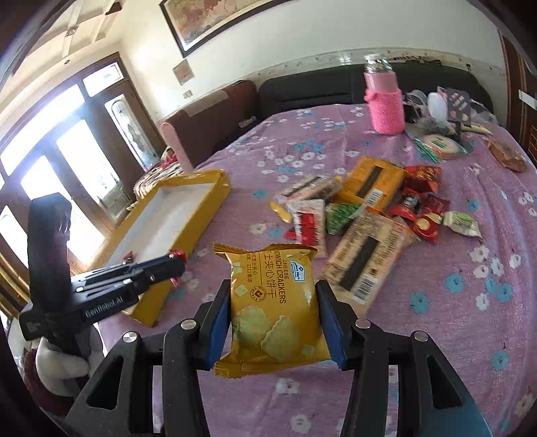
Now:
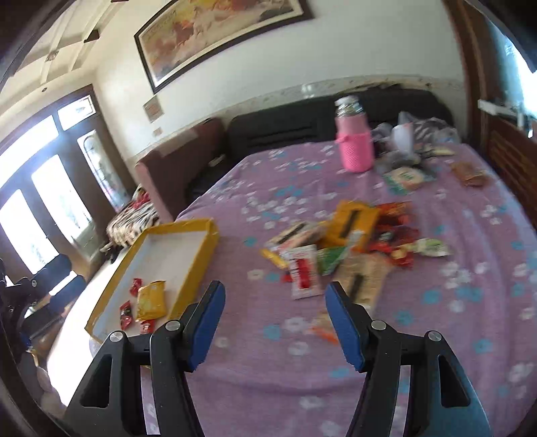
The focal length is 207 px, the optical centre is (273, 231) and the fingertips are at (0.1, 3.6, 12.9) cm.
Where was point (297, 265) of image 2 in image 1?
[302, 220]
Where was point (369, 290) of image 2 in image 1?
[381, 260]
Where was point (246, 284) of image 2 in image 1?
[248, 238]
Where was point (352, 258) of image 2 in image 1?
[366, 218]
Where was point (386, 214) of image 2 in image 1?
[412, 177]
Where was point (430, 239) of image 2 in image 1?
[460, 213]
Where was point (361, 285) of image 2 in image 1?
[373, 252]
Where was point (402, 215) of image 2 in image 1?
[431, 181]
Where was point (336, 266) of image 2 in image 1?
[347, 226]
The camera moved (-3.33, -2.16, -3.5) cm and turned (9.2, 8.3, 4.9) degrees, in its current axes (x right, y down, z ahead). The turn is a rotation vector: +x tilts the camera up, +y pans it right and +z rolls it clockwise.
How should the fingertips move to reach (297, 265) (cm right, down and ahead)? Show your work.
In image 1: (302, 220)
Lens distortion: small
Without the rotation = (302, 220) rotated by (-9.2, -8.3, -4.9) degrees = (272, 252)
Shift in x = 272 - 297 = -25 px
Pixels from centre = 272 - 273 = -1 px
Depth = (focal length · move right - pixels from centre · move ahead) / shift = (207 · (-3.33) - (-1) · (-3.5)) / (-25) = (-689.31 - 3.5) / (-25) = -692.81 / (-25) = 27.7 cm
Right of the camera = (x - centre x) · depth / focal length = (297 - 273) · 27.7 / 207 = 3.2 cm
Down from the camera = (y - centre y) · depth / focal length = (265 - 231) · 27.7 / 207 = 4.5 cm
Offset = (right, down, depth) - fingertips = (3.2, 4.5, 27.7) - (0.1, 3.6, 12.9) = (3.1, 0.9, 14.8) cm
Between the fingers? no
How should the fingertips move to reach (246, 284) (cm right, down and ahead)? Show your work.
In image 1: (248, 238)
Lens distortion: small
Without the rotation = (248, 238) rotated by (-9.2, -8.3, -4.9) degrees = (218, 276)
Shift in x = 218 - 246 = -28 px
Pixels from centre = 218 - 273 = -55 px
Depth = (focal length · move right - pixels from centre · move ahead) / shift = (207 · (-3.33) - (-55) · (-3.5)) / (-28) = (-689.31 - 192.5) / (-28) = -881.81 / (-28) = 31.5 cm
Right of the camera ≈ -4.2 cm
Down from the camera ≈ 8.3 cm
Offset = (right, down, depth) - fingertips = (-4.2, 8.3, 31.5) - (0.1, 3.6, 12.9) = (-4.3, 4.7, 18.6) cm
Between the fingers? no
